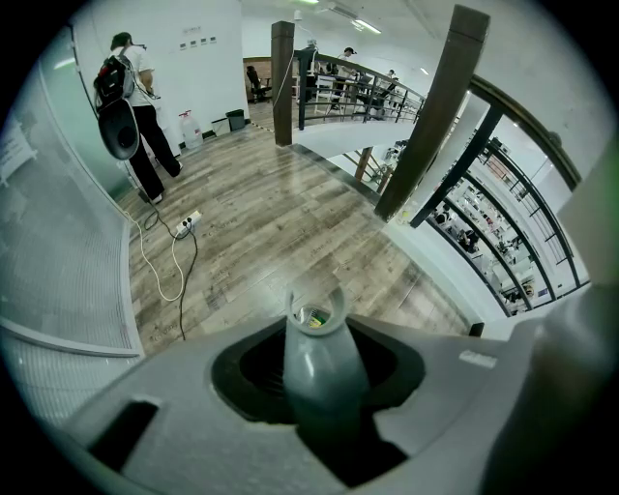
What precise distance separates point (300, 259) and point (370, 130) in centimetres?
300.3

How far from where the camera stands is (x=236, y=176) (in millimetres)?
1239

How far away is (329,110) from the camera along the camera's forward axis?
7.320 ft

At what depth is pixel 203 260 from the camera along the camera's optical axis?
805 millimetres

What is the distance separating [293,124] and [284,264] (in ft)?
6.653

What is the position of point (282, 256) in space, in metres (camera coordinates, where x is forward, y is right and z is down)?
(0.863, -0.181, 0.071)

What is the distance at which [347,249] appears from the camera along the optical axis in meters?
0.918

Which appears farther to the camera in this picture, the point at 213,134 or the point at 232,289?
the point at 213,134

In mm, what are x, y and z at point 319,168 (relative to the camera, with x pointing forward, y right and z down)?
(1363, 65, -761)

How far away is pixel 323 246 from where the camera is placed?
3.021 feet

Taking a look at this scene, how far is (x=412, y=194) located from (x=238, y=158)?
5.766 ft

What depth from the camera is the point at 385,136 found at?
273.2 cm

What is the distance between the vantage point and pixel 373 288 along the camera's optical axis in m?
0.801

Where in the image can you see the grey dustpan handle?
(318, 358)

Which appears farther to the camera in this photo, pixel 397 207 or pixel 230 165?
pixel 230 165

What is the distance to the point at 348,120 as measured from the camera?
85.56 inches

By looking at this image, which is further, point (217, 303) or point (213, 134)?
point (213, 134)

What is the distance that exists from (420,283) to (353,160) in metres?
2.921
